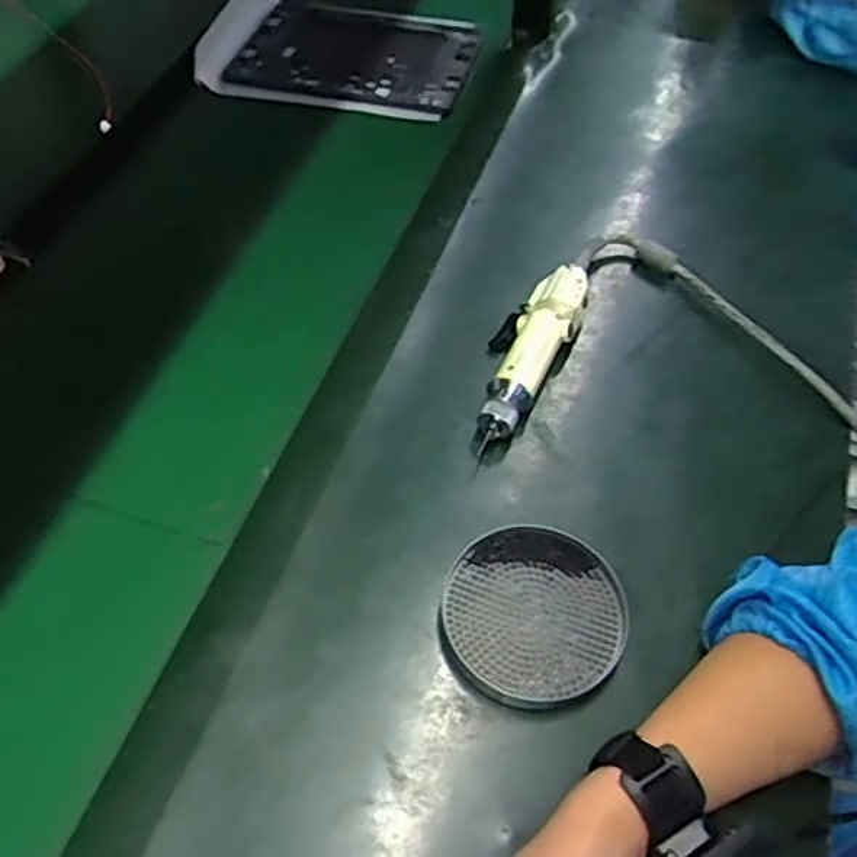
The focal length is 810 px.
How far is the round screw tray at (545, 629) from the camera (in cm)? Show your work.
Edges: (439, 618), (628, 618)
Real size parallel to the image plane: about 12.2 cm
Size in pixels = 628 - 439 = 189 px
Distance from the camera = focal length * real size / size in pixels = 810 * 12.2 / 189 = 52.3 cm
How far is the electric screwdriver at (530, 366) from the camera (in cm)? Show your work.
Edges: (585, 269), (474, 452)
Real size parallel to the image plane: about 16.6 cm
Size in pixels = sqrt((585 - 474)^2 + (452 - 269)^2) = 214 px
Distance from the camera = focal length * real size / size in pixels = 810 * 16.6 / 214 = 62.8 cm
